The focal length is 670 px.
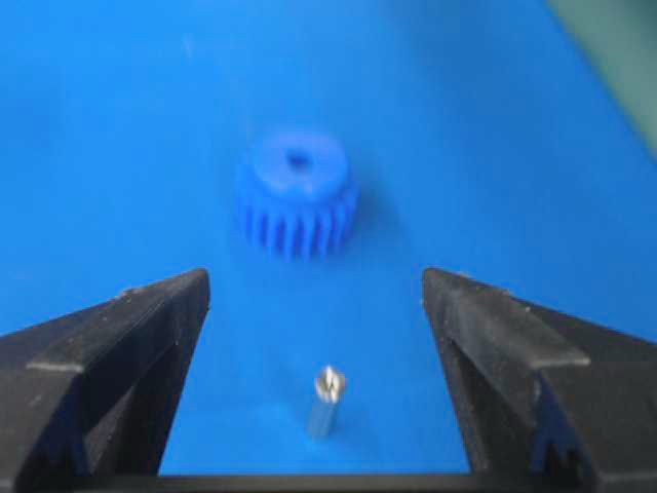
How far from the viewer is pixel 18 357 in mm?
90

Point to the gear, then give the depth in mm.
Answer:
(299,205), 323 mm

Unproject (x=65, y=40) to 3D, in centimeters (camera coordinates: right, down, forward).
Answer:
(-17.2, -14.3, 44.3)

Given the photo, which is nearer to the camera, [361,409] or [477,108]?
[361,409]

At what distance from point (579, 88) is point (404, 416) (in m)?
0.293

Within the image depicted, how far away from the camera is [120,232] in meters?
0.346

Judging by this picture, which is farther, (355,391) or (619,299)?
(619,299)

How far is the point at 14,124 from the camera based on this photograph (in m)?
0.387

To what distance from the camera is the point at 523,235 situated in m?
0.375

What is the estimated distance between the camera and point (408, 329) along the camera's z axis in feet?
1.073

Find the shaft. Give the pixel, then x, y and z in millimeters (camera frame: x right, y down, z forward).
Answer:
(326,404), at (1, 58, 259)

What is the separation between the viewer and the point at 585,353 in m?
0.091

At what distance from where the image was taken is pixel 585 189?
15.92 inches

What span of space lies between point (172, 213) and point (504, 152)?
207 millimetres

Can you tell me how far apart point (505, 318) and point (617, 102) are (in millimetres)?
411

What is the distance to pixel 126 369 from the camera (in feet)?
0.339

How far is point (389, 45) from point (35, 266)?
288 millimetres

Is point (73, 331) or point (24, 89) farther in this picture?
point (24, 89)

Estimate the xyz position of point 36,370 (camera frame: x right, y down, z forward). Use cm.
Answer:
(-3.7, 1.5, 8.6)
